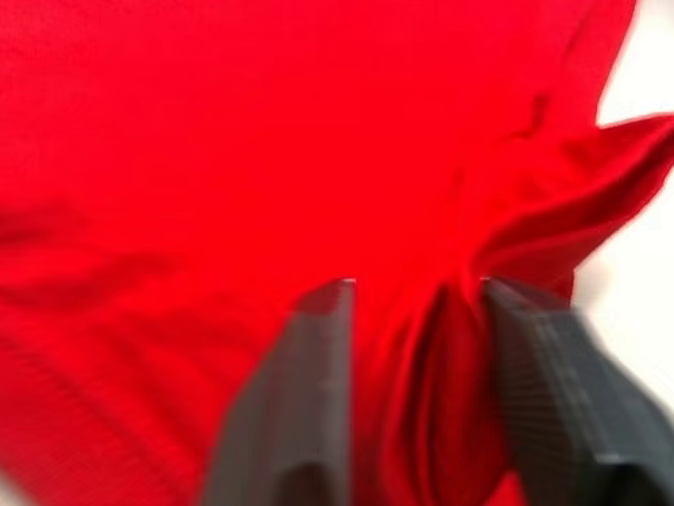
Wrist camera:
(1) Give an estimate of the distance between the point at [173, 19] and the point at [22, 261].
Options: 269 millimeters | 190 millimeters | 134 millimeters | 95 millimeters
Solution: 95 millimeters
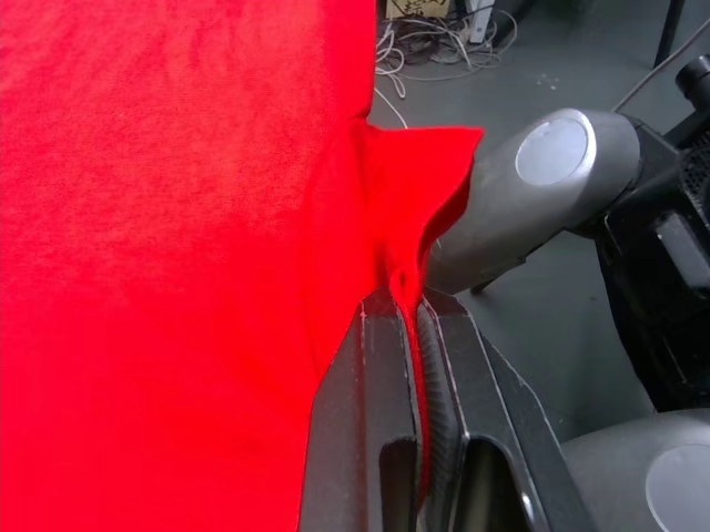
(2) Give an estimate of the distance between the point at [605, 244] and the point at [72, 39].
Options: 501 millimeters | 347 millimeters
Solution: 347 millimeters
